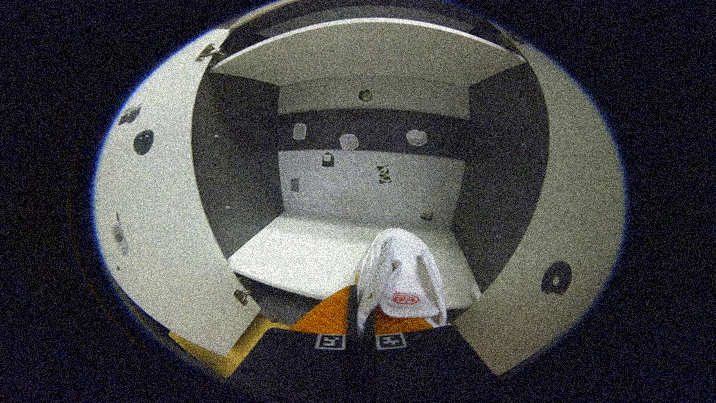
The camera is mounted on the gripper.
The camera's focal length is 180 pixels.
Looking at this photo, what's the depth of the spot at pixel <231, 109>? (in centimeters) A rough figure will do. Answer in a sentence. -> It's roughly 24 cm from the lens.
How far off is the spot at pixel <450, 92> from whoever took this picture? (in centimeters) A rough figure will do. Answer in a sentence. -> Its depth is about 31 cm.
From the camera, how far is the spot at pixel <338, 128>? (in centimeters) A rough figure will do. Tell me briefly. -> Close to 40 cm.
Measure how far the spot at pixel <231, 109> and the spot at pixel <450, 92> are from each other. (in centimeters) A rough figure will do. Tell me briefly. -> roughly 49 cm
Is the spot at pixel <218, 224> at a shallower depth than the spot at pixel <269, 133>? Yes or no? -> yes
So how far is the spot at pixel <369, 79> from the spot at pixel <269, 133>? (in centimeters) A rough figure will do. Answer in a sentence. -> I'd say 30 cm.
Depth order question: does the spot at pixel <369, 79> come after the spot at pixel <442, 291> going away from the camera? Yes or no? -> yes
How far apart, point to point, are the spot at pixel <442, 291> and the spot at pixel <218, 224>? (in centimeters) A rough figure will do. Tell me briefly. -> About 43 cm apart.
